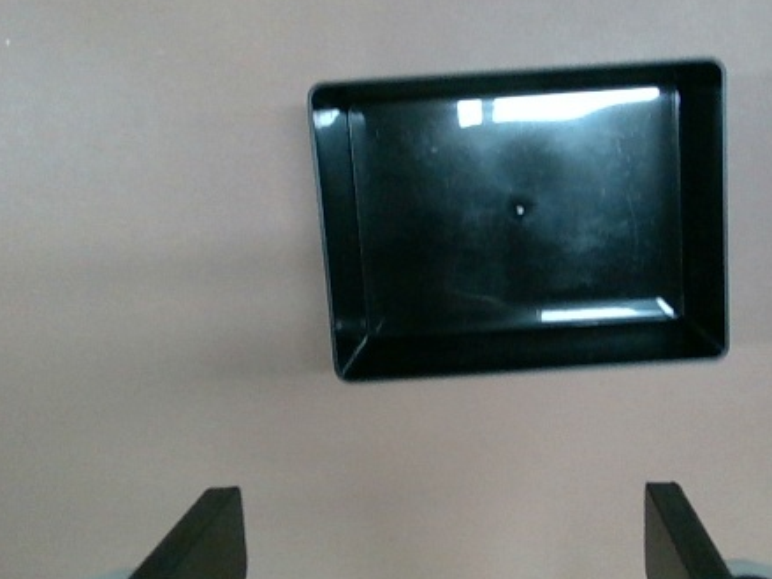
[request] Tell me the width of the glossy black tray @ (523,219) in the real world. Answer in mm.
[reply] roughly 341 mm
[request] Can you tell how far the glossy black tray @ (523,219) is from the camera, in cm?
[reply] roughly 62.7 cm
